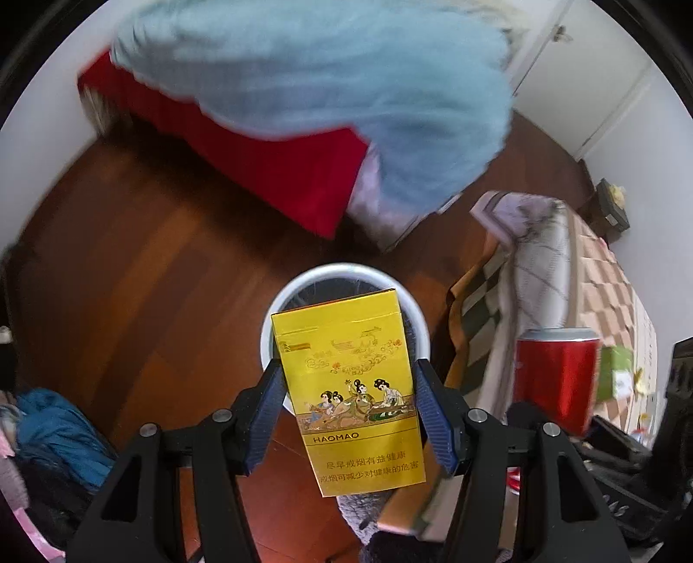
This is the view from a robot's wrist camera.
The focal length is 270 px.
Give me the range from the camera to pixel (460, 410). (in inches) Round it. Looks like 3 in.
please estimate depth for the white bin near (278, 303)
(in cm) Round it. 38 cm, roughly.
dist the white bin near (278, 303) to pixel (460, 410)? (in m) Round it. 0.33 m or so.
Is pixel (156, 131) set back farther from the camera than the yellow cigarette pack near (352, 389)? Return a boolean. true
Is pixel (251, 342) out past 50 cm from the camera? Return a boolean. true
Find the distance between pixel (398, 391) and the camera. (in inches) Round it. Roughly 4 in from the viewpoint.
